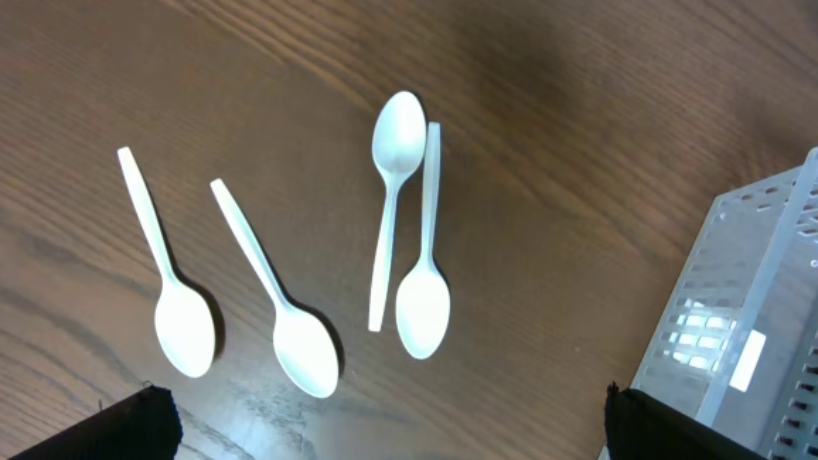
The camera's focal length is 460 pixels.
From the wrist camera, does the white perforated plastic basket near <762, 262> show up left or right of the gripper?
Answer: Right
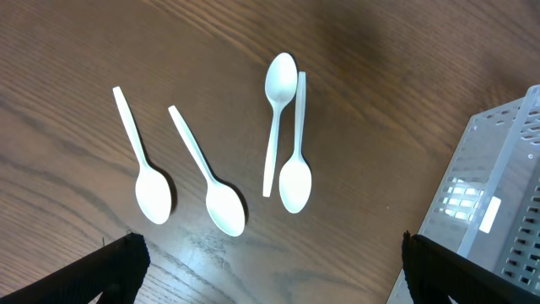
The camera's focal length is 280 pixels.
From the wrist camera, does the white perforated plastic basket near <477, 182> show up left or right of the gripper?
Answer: Right
